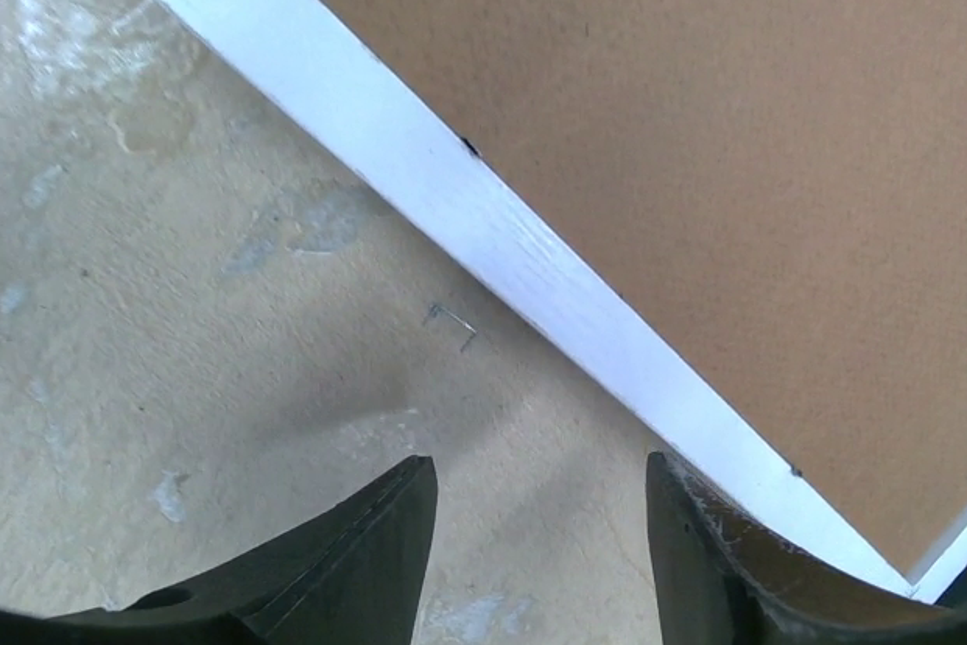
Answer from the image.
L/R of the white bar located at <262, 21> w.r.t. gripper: Left
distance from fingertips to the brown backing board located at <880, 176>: 0.118 m
